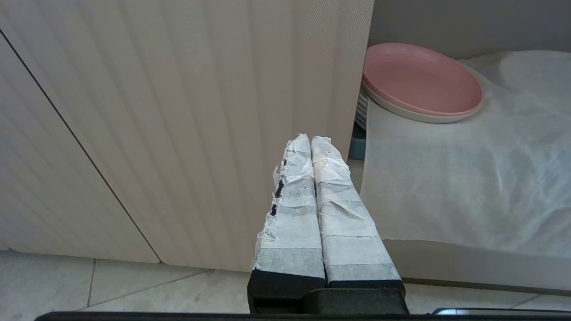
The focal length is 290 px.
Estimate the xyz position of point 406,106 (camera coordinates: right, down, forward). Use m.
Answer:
(0.173, -0.084, 0.416)

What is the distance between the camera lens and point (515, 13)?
1.856 feet

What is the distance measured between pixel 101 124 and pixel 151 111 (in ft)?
0.290

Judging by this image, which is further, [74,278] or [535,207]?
[74,278]

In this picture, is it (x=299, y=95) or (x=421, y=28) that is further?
(x=421, y=28)

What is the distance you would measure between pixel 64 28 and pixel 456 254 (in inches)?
29.78

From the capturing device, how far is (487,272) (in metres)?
0.664

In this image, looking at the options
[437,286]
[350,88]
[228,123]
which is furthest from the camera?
[437,286]

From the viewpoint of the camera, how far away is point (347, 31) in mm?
287

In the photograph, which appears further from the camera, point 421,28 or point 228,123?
point 421,28

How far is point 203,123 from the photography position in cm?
39.0

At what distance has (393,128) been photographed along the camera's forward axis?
43.1 centimetres

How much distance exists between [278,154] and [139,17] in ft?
0.755

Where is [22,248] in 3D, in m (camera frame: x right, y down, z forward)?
(-0.718, 0.228, 0.781)

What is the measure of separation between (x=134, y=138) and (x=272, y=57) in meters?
0.250

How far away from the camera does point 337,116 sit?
36.2cm

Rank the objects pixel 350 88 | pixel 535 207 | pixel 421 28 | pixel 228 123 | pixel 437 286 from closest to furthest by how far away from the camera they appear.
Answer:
pixel 350 88 < pixel 228 123 < pixel 535 207 < pixel 421 28 < pixel 437 286

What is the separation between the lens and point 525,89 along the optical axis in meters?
0.471

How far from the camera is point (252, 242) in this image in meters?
0.612

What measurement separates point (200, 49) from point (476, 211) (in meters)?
0.486

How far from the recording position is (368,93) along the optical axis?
0.448 metres

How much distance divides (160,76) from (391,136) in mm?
324

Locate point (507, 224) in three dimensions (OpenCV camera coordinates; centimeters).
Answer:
(37.7, 10.2, 48.9)
